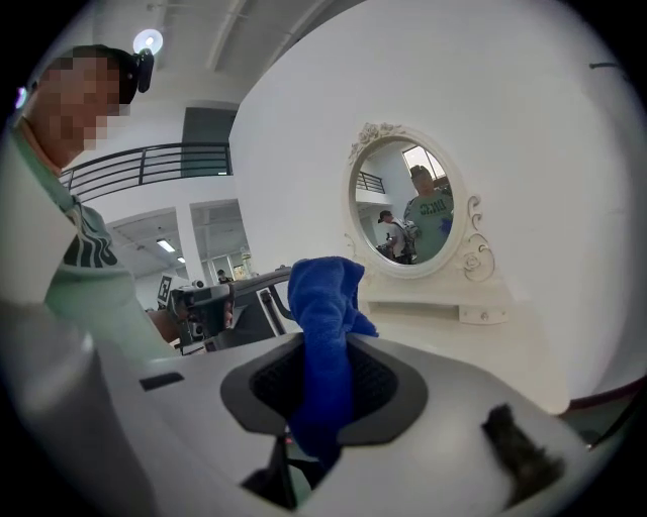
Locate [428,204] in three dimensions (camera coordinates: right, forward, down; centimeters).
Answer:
(42.3, 54.2, -22.0)

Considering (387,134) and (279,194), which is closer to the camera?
(387,134)

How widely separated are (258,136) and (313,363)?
2.067 meters

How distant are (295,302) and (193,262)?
250.1cm

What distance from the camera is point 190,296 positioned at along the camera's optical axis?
0.226 metres

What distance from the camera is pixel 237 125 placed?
1.873 meters

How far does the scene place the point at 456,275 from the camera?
0.482 metres

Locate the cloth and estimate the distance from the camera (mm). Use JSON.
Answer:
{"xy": [324, 304], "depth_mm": 98}

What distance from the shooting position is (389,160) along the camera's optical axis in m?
0.595

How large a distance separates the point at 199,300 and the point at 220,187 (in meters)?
2.846

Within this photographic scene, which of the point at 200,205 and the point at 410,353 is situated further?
the point at 200,205

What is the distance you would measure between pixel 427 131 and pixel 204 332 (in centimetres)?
89.8

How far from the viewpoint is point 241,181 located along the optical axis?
2003 mm

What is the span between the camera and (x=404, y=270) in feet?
2.085

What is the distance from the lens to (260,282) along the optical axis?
2.749 feet

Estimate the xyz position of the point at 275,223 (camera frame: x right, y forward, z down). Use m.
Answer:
(-0.489, 1.438, -0.335)

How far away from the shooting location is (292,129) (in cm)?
95.4

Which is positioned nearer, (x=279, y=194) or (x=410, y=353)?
(x=410, y=353)
